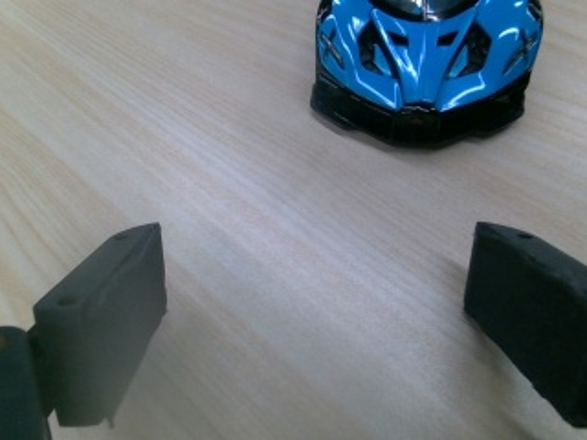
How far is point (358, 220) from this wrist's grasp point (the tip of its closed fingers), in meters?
0.016

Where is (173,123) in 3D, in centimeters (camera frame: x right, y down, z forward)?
(-4.3, -3.5, 14.2)

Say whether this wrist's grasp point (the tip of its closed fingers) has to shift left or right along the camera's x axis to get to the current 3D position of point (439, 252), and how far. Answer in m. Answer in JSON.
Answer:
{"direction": "right", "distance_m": 0.035}

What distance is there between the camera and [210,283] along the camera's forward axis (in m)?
0.112

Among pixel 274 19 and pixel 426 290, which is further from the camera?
pixel 274 19

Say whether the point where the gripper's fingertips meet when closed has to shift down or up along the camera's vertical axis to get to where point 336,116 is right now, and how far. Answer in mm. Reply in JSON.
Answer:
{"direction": "up", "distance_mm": 40}

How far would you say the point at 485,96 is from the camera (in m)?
0.117

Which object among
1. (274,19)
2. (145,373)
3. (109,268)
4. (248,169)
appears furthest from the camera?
(274,19)

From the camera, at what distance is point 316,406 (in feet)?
0.313

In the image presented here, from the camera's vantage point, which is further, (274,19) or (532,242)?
(274,19)

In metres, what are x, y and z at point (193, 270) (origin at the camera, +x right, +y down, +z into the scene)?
(-0.029, 0.015, 0.115)

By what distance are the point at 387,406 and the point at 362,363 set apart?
0.011 meters

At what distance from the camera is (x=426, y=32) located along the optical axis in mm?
120

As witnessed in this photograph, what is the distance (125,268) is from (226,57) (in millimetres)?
111

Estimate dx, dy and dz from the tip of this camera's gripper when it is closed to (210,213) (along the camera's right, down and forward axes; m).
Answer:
(-0.031, -0.008, 0.011)

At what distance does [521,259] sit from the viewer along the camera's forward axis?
73 millimetres

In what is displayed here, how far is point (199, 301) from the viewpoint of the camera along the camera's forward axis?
110 millimetres

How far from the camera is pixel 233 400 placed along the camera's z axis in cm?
9.7

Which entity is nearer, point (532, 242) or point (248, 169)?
point (532, 242)

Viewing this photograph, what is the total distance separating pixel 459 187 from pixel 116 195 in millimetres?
108

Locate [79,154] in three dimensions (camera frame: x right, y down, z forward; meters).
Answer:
(-0.076, -0.023, 0.139)

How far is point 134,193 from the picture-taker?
5.08 inches

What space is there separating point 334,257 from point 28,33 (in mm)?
175

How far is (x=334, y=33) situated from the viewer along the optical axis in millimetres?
123

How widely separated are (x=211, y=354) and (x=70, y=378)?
46 millimetres

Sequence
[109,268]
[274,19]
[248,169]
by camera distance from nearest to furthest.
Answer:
[109,268] < [248,169] < [274,19]
